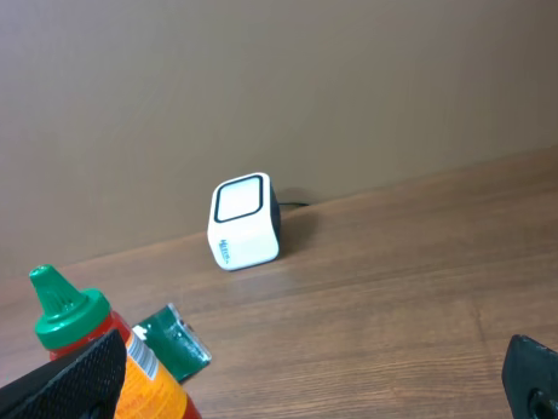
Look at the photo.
Is it point (378, 333) or point (160, 329) that's closer to the camera? Tell me briefly.
I'd say point (378, 333).
Is it point (61, 72) or point (286, 302) that's closer to the camera? Tell me briefly.
I'd say point (286, 302).
Is it point (540, 221) or point (247, 36) that's closer to the camera? Tell me briefly.
I'd say point (540, 221).
How far is point (61, 72) away from point (160, 329)? I need it in cm. Tell me briefly.
roughly 42 centimeters
Please tell me the depth of point (476, 61) as seen from the camera. I need it in cm. Tell me briefly.
Close to 50 centimeters.
How far is it from point (247, 36) over to point (540, 221)? I need it in cm. Tell me briefly.
Close to 43 centimeters.
From point (286, 302), how far is point (476, 61)? I need it in cm. Tell me briefly.
My estimate is 40 centimeters.
